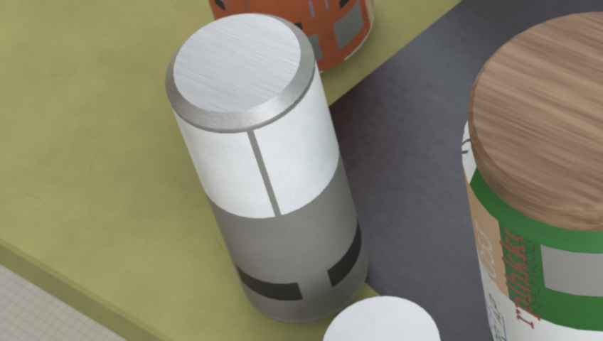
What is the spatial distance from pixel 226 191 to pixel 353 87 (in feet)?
0.515

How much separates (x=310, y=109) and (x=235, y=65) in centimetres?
3.0

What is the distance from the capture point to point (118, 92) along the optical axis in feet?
2.352

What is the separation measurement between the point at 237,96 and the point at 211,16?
222 mm

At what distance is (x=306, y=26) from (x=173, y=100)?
0.500 ft

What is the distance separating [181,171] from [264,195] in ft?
0.459

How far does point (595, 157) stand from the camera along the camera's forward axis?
0.464m

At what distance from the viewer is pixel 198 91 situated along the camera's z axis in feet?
1.723

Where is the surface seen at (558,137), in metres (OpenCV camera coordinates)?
(0.079, -0.010, 0.471)

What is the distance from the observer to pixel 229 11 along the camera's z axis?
2.199 feet

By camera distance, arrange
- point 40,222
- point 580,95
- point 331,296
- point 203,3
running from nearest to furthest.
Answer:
point 580,95
point 331,296
point 40,222
point 203,3

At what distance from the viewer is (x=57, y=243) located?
2.196 feet

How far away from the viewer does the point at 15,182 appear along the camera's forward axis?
695 mm

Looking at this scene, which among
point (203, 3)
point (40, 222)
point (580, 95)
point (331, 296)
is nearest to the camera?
point (580, 95)

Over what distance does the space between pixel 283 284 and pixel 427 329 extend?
0.065 meters

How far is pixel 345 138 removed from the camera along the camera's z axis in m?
0.674

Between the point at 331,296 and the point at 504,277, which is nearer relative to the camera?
the point at 504,277

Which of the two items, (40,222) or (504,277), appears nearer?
(504,277)

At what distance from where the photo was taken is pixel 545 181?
462 millimetres

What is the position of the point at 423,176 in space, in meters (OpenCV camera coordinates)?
(0.052, 0.003, 0.654)

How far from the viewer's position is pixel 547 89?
0.483 meters

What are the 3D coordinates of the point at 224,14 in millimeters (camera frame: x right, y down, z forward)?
(-34, -69, 676)
